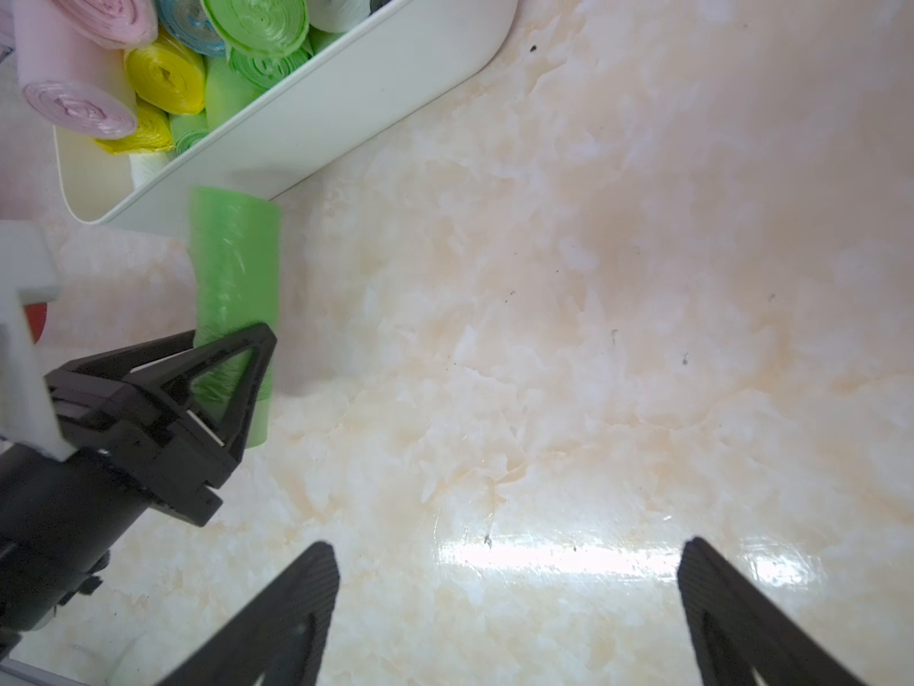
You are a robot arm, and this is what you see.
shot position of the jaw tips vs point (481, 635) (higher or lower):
Higher.
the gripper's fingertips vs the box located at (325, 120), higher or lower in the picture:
Lower.
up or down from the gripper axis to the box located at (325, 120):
Up.
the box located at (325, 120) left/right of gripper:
Left.
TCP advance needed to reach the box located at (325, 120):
8.0 inches.
